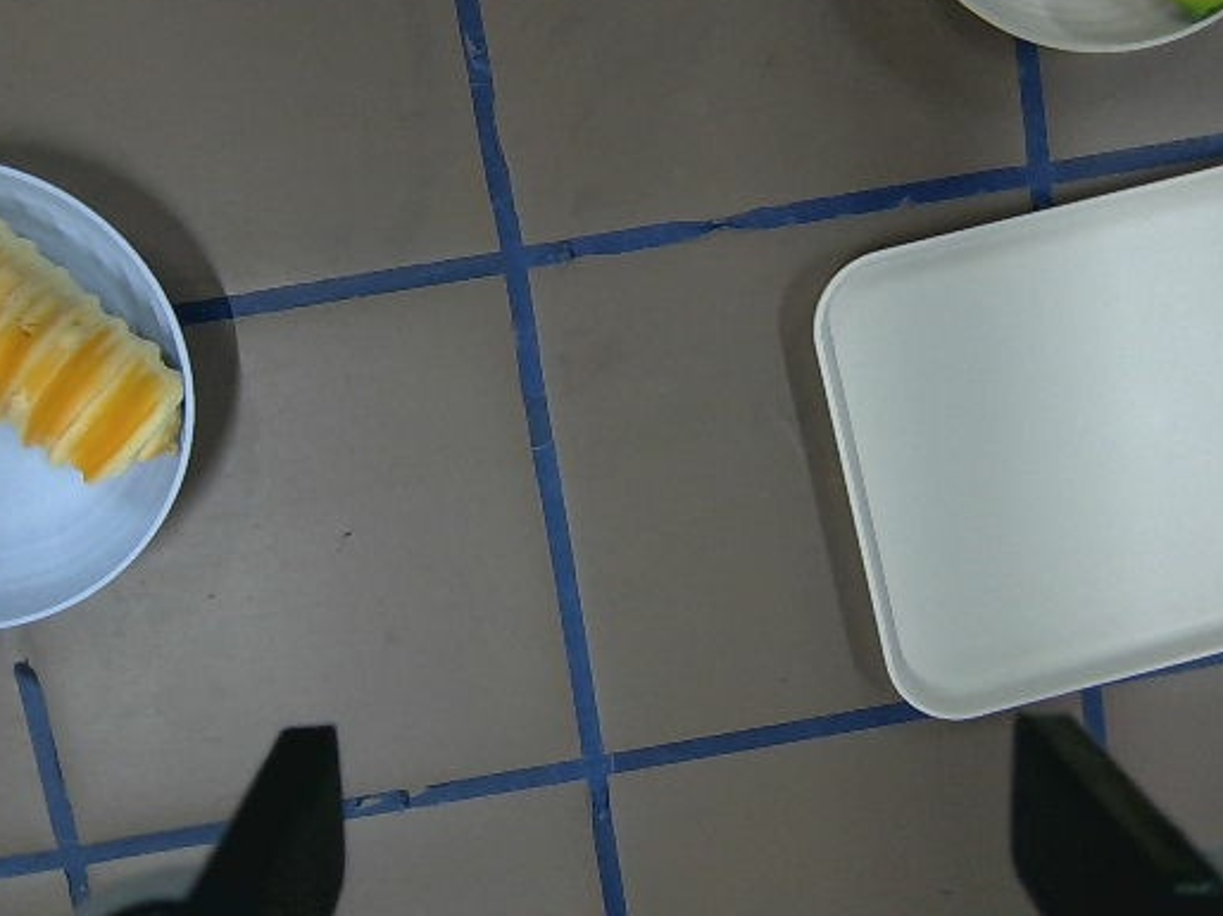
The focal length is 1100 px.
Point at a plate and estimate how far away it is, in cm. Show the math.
Location: (1088, 393)
Opposite edges: (1066, 207), (1179, 662)
Size in pixels = sqrt((1179 - 1066)^2 + (662 - 207)^2) = 469 px
Real size: about 22.4 cm
Distance from the camera = focal length * real size / size in pixels = 1100 * 22.4 / 469 = 52.5 cm
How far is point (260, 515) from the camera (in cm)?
49.5
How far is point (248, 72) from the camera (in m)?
0.471
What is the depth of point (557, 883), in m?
0.522
